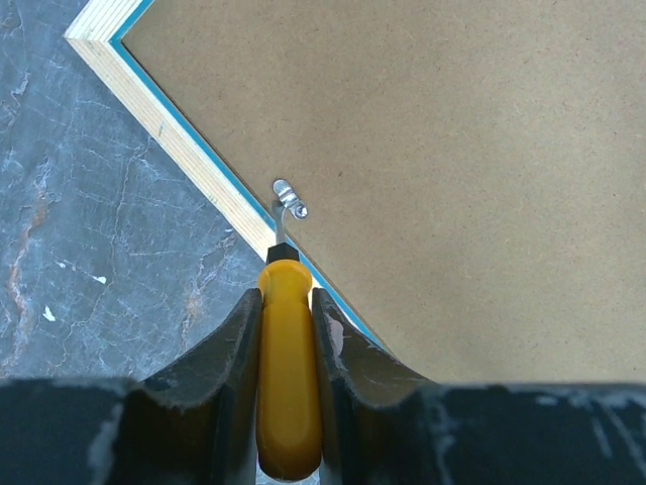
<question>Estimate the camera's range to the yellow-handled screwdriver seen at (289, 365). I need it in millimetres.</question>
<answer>106 millimetres.</answer>
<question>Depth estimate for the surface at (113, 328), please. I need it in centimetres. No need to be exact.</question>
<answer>26 centimetres.</answer>
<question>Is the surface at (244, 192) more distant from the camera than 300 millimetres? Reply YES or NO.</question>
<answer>NO.</answer>
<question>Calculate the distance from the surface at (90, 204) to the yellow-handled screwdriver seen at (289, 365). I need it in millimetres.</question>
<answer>177 millimetres.</answer>
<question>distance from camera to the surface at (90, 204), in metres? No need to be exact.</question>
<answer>0.23 metres.</answer>
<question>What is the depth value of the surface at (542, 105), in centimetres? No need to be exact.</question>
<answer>19 centimetres.</answer>
